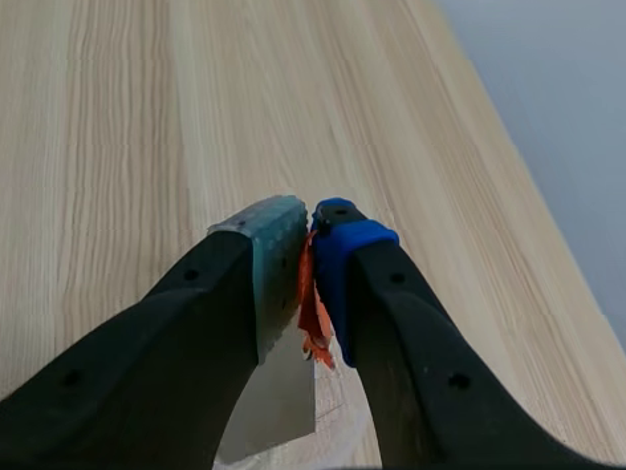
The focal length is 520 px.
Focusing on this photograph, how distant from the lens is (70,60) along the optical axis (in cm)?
40.4

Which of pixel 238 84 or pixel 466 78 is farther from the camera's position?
pixel 466 78

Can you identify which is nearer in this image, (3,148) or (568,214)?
(3,148)

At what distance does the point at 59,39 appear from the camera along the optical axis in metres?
0.41

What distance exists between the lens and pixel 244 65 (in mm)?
476

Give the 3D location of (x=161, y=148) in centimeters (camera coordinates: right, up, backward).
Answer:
(-11.2, 6.5, -39.2)

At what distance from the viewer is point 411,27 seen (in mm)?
638

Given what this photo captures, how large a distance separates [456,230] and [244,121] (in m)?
0.21

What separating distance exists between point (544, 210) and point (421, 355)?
52.6 cm

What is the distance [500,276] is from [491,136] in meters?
0.20

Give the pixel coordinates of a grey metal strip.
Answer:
(269,401)

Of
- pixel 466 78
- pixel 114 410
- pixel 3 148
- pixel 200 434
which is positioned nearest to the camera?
pixel 114 410

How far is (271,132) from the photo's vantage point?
1.459 feet

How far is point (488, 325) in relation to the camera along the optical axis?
424 mm

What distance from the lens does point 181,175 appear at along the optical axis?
38.5cm

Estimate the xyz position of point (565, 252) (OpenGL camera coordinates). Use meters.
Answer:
(0.261, -0.019, -0.517)

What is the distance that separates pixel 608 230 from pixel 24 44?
0.90 m

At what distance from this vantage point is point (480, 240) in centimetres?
47.5
